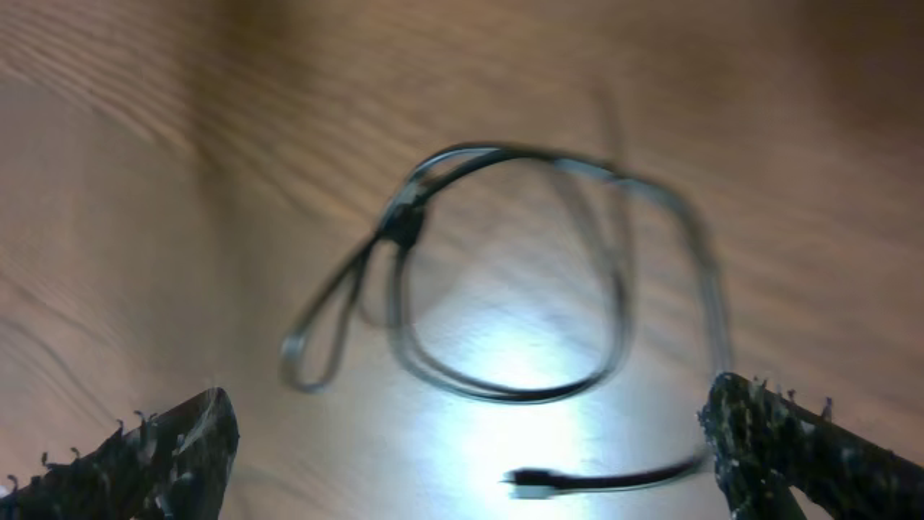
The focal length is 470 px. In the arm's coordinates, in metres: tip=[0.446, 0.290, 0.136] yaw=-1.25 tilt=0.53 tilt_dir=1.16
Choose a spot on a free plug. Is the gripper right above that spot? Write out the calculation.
Free plug: pixel (527, 481)
Spot straight below the gripper: (577, 309)
Error right in the picture ≈ -0.024 m
Error up in the picture ≈ -0.095 m
Picture right, in the arm's axes = (cos(yaw), sin(yaw)) = (cos(-1.25), sin(-1.25)) = (0.315, -0.949)
Picture up, in the arm's axes = (-sin(yaw), cos(yaw)) = (0.949, 0.315)
Move = error right × picture right + error up × picture up = -0.024 × (0.315, -0.949) + (-0.095) × (0.949, 0.315) = (-0.098, -0.007) m
New position = tip + move = (0.446, 0.290) + (-0.098, -0.007) = (0.348, 0.283) m
Distance to move = √((-0.098)² + (-0.007)²) = 0.098 m
Lined up (within 0.02 m)? 0.098 ≥ 0.02, so no
